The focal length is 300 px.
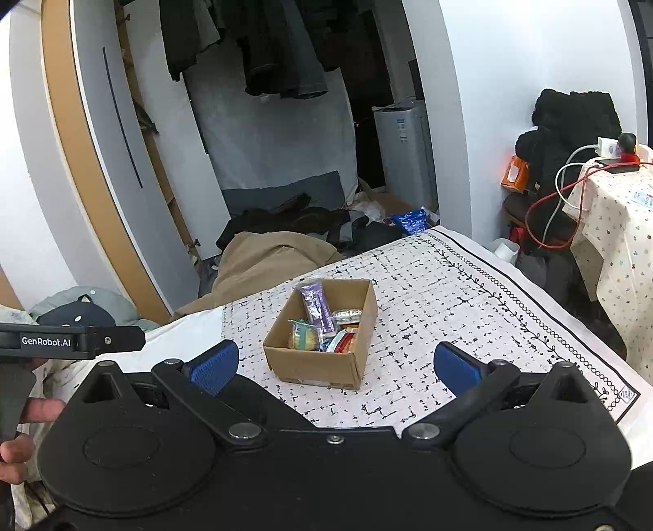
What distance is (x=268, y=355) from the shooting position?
494 millimetres

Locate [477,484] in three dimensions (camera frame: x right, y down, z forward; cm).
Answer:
(2.4, 3.7, 3.7)

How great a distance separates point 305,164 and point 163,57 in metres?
1.356

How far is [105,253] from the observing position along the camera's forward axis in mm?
982

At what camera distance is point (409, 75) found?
1.899m

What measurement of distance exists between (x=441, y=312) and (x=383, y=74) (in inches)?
86.27

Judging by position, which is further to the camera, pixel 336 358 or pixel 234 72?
pixel 234 72

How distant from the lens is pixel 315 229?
187.2 centimetres

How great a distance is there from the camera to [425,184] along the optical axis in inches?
65.71

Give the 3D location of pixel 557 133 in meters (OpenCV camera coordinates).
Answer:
(0.812, -0.486, 0.806)

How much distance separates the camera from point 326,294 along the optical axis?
65.5cm

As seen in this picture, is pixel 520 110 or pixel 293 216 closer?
pixel 520 110

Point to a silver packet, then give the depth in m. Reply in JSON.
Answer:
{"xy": [346, 315], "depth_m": 0.601}

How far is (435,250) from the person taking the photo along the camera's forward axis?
2.629ft

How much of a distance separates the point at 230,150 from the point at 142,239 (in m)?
1.135

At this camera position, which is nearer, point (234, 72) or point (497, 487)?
point (497, 487)

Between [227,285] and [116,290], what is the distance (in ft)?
1.791

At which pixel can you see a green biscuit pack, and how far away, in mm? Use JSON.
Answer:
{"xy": [303, 334], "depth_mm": 536}

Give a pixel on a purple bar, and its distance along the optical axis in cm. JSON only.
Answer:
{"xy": [314, 304], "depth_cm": 59.9}

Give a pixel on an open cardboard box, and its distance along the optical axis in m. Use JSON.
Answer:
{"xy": [319, 368], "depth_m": 0.480}

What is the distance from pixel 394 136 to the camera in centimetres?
168.7
